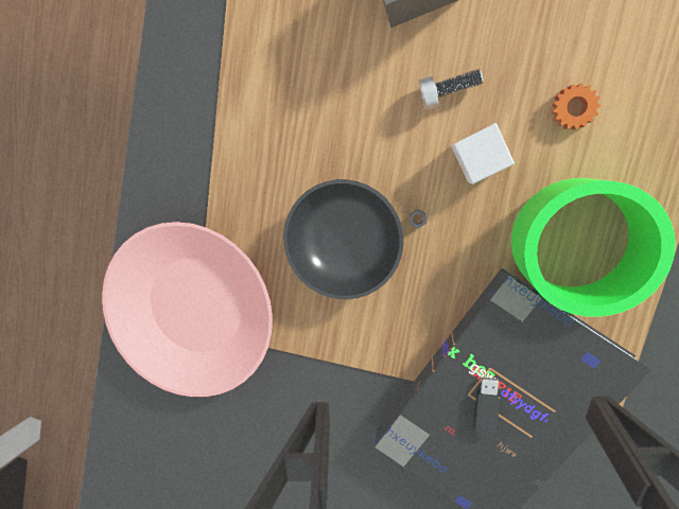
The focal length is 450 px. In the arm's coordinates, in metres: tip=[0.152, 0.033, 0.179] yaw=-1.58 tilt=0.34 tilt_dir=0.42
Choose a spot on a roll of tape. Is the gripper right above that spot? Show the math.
Roll of tape: at (633, 265)
Where the gripper would land: (434, 251)
Offset right in the picture ≈ 0.139 m
Offset up in the picture ≈ -0.008 m
Picture right, in the arm's axes = (cos(yaw), sin(yaw)) = (cos(-1.58), sin(-1.58)) = (-0.009, -1.000)
Picture up, in the arm's axes = (-sin(yaw), cos(yaw)) = (1.000, -0.009)
Move = offset right × picture right + offset up × picture up = 0.139 × (-0.009, -1.000) + (-0.008) × (1.000, -0.009) = (-0.009, -0.139) m
Goal = tip + move = (0.152, 0.033) + (-0.009, -0.139) = (0.143, -0.106) m
Length of the move = √((-0.009)² + (-0.139)²) = 0.139 m
Lined up (within 0.02 m)? 0.139 ≥ 0.02, so no
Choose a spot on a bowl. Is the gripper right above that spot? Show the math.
Bowl: at (343, 239)
Where the gripper would land: (434, 251)
Offset right in the picture ≈ -0.073 m
Offset up in the picture ≈ 0.011 m
Picture right, in the arm's axes = (cos(yaw), sin(yaw)) = (cos(-1.58), sin(-1.58)) = (-0.009, -1.000)
Picture up, in the arm's axes = (-sin(yaw), cos(yaw)) = (1.000, -0.009)
Move = offset right × picture right + offset up × picture up = -0.073 × (-0.009, -1.000) + 0.011 × (1.000, -0.009) = (0.012, 0.073) m
Goal = tip + move = (0.152, 0.033) + (0.012, 0.073) = (0.164, 0.106) m
Length of the move = √(0.012² + 0.073²) = 0.074 m
Lined up (within 0.02 m)? 0.074 ≥ 0.02, so no
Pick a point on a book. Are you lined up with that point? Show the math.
Book: at (530, 389)
Where the gripper would land: (434, 251)
Offset right in the picture ≈ 0.073 m
Offset up in the picture ≈ -0.104 m
Picture right, in the arm's axes = (cos(yaw), sin(yaw)) = (cos(-1.58), sin(-1.58)) = (-0.009, -1.000)
Picture up, in the arm's axes = (-sin(yaw), cos(yaw)) = (1.000, -0.009)
Move = offset right × picture right + offset up × picture up = 0.073 × (-0.009, -1.000) + (-0.104) × (1.000, -0.009) = (-0.105, -0.072) m
Goal = tip + move = (0.152, 0.033) + (-0.105, -0.072) = (0.047, -0.039) m
Length of the move = √((-0.105)² + (-0.072)²) = 0.127 m
Lined up (within 0.02 m)? 0.127 ≥ 0.02, so no
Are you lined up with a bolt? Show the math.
Bolt: at (447, 86)
Where the gripper would land: (434, 251)
Offset right in the picture ≈ 0.009 m
Offset up in the picture ≈ 0.124 m
Picture right, in the arm's axes = (cos(yaw), sin(yaw)) = (cos(-1.58), sin(-1.58)) = (-0.009, -1.000)
Picture up, in the arm's axes = (-sin(yaw), cos(yaw)) = (1.000, -0.009)
Move = offset right × picture right + offset up × picture up = 0.009 × (-0.009, -1.000) + 0.124 × (1.000, -0.009) = (0.124, -0.010) m
Goal = tip + move = (0.152, 0.033) + (0.124, -0.010) = (0.276, 0.023) m
Length of the move = √(0.124² + (-0.010)²) = 0.124 m
Lined up (within 0.02 m)? 0.124 ≥ 0.02, so no
